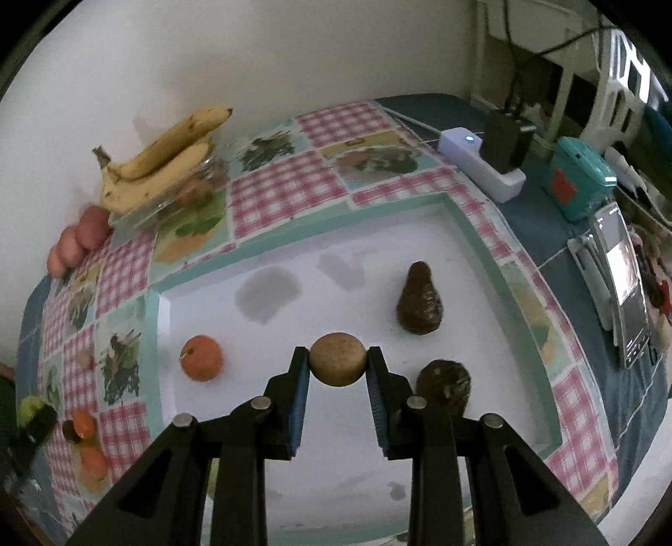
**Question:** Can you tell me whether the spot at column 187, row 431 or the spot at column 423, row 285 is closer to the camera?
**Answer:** spot at column 187, row 431

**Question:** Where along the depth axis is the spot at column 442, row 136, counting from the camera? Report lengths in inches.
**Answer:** 10.4

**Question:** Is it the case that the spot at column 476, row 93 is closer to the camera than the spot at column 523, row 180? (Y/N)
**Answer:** N

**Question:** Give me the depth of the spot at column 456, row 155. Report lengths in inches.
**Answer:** 10.2

